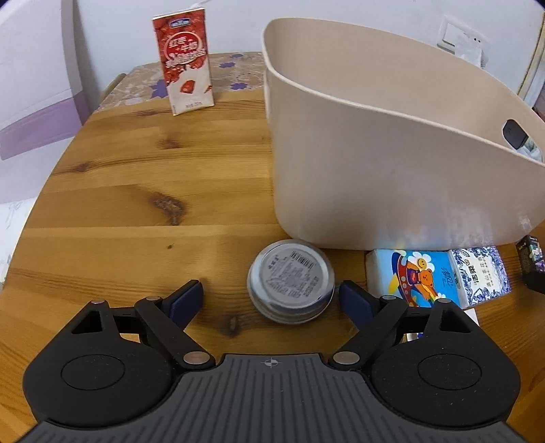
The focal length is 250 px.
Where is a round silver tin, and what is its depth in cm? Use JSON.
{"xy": [290, 279], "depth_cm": 14.2}
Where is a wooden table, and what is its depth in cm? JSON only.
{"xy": [136, 204], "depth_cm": 19.6}
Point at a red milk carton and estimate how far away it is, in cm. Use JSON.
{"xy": [184, 61], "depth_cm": 22.5}
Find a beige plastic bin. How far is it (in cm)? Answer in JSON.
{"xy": [392, 163], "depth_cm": 9.1}
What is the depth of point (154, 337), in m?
0.071
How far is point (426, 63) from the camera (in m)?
0.204
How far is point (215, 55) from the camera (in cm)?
40.7
